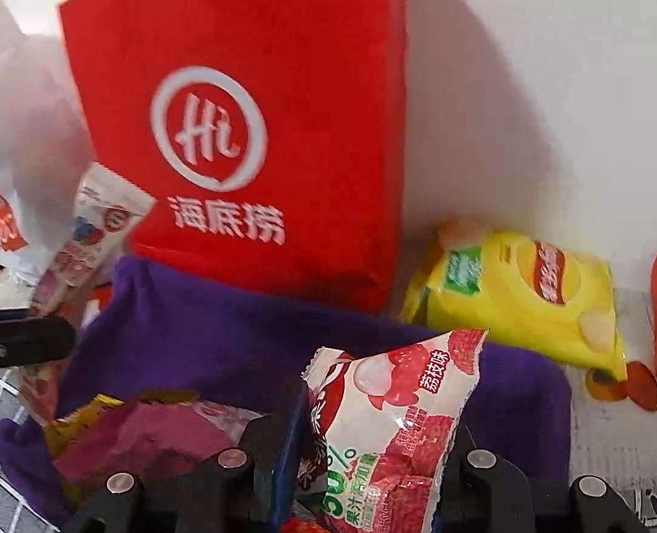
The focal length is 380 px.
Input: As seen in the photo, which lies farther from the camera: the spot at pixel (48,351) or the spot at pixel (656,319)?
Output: The spot at pixel (656,319) is more distant.
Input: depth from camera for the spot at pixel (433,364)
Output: Approximately 9.0 cm.
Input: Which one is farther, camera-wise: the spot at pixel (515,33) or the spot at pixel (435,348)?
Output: The spot at pixel (515,33), it's more distant.
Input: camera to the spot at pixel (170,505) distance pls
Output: The camera is 6.6 cm from the spot at pixel (170,505).
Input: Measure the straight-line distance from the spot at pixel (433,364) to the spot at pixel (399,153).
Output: About 18.4 cm apart.
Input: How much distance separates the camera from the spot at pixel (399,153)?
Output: I'd say 24.2 cm.
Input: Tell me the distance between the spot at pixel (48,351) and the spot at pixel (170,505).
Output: Around 10.2 cm.
